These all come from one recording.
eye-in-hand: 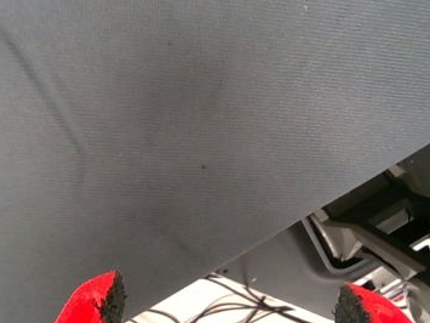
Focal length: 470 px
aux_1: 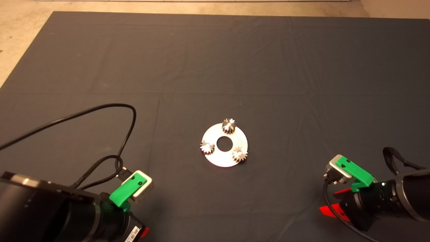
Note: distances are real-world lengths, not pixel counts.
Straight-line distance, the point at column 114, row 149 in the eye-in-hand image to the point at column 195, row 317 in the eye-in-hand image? I get 41.6 inches.
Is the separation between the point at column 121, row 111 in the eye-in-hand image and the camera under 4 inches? no
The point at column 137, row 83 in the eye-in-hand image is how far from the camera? It's about 5.9 inches away.
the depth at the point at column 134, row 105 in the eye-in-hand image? The depth is 6.0 inches.
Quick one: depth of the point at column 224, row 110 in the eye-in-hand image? I'd say 6.3 inches.
